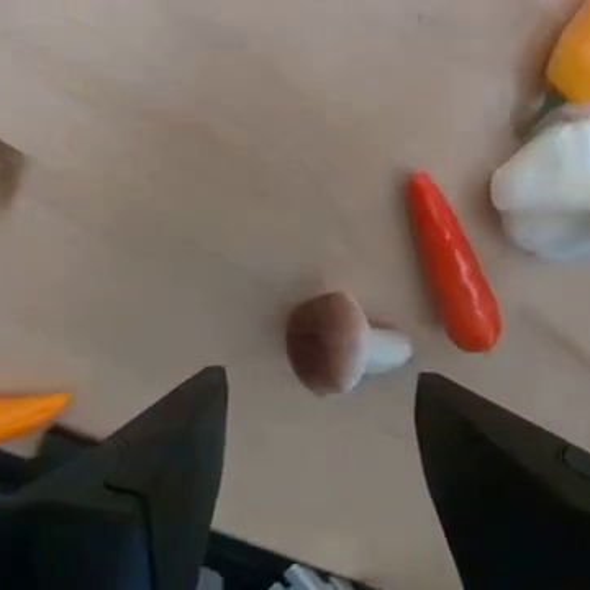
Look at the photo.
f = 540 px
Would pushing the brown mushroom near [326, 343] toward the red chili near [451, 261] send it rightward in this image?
Yes
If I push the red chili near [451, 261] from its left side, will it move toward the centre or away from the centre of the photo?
Away from the centre
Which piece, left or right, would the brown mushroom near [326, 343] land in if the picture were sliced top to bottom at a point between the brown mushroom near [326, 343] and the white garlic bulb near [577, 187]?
Left
